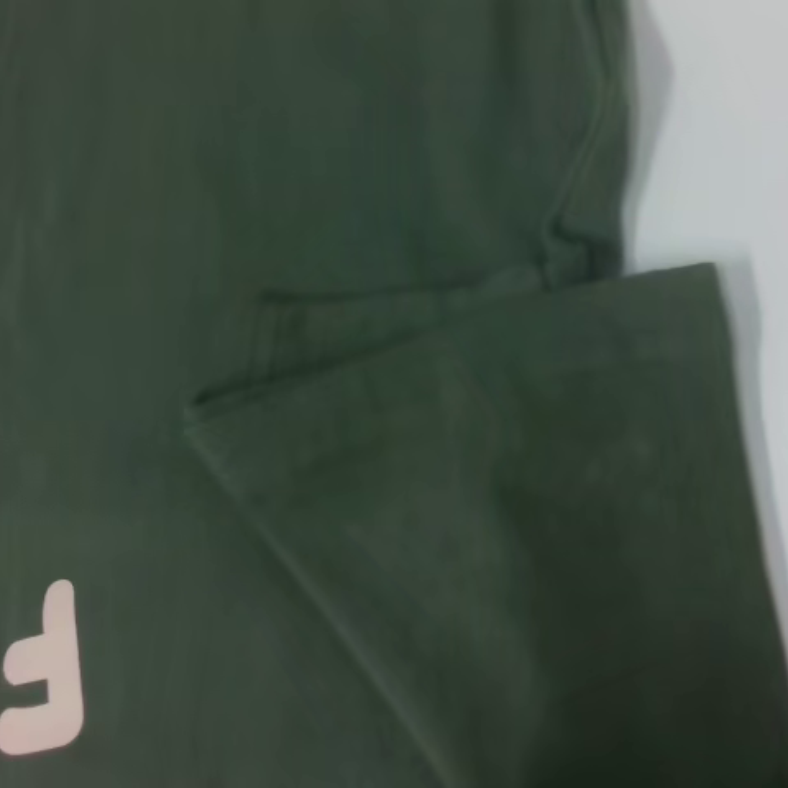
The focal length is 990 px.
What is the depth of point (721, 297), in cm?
20.7
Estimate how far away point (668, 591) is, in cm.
20.1
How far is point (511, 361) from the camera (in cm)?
22.3
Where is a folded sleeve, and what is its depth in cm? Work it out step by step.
Location: (506, 491)
Edge pixels: (316, 603), (759, 523)
Apparent size = √((759 - 316)² + (603 - 523)²) = 450 px
Real size ≈ 10.0 cm
Depth = focal length × real size / apparent size = 990 × 10.0 / 450 = 22.0 cm
